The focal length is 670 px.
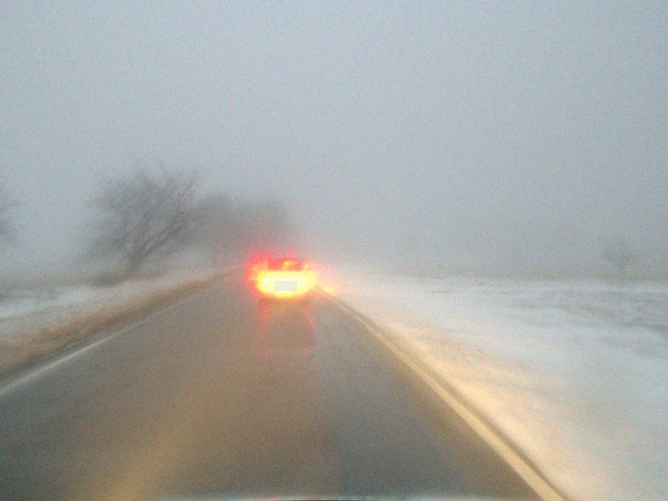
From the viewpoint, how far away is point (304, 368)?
8.92m

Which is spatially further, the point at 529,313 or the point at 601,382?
the point at 529,313

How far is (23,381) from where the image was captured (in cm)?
815

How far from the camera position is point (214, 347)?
433 inches

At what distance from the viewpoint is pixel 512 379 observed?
8451mm

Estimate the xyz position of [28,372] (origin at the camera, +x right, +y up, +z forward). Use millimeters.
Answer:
(-3978, -1516, 8718)

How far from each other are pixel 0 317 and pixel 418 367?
12386mm

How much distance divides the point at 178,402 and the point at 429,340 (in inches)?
231

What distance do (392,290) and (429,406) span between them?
24421mm

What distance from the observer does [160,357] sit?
9.90 meters

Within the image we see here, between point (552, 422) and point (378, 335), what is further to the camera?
point (378, 335)

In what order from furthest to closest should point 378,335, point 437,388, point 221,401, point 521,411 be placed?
point 378,335 → point 437,388 → point 221,401 → point 521,411

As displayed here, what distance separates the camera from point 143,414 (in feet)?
21.3

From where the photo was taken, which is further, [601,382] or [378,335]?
[378,335]

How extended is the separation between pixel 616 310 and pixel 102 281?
2155 centimetres

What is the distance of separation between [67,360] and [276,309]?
1126 cm

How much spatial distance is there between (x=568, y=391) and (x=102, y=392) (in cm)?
534

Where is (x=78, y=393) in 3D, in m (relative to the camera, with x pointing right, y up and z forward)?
(-2.77, -1.48, 7.28)

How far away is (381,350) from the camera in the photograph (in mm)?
10529

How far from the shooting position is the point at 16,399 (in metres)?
6.92

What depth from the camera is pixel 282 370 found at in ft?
28.1

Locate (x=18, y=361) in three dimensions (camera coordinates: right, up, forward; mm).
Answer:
(-4569, -1535, 9682)

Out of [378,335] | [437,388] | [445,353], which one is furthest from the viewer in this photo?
[378,335]
